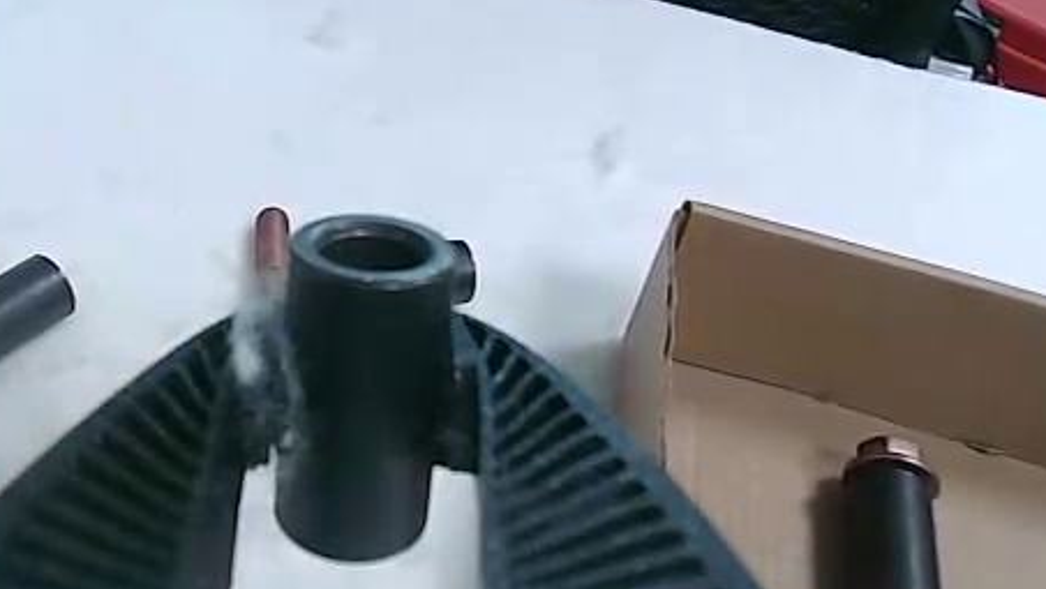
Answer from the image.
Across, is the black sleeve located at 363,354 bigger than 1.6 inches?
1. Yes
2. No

2

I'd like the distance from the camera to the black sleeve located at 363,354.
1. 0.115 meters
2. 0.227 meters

1

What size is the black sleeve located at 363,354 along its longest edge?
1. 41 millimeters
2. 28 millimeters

1

